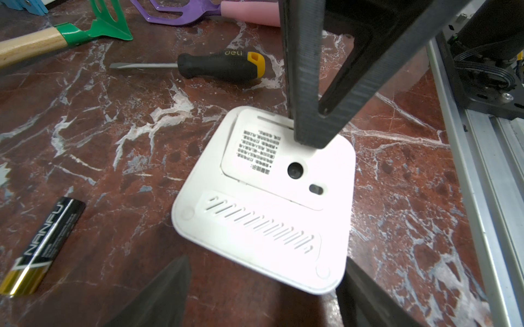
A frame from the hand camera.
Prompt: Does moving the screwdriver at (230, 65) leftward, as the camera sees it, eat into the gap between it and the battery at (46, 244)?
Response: yes

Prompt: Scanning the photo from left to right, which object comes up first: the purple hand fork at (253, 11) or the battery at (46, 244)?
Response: the battery

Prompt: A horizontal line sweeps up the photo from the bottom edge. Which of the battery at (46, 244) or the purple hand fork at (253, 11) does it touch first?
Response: the battery

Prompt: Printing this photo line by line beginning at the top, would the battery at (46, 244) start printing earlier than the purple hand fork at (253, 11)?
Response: no

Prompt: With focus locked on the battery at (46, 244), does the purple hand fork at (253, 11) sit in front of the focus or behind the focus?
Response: behind the focus

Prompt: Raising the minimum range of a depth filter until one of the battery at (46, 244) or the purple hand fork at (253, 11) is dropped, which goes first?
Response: the battery

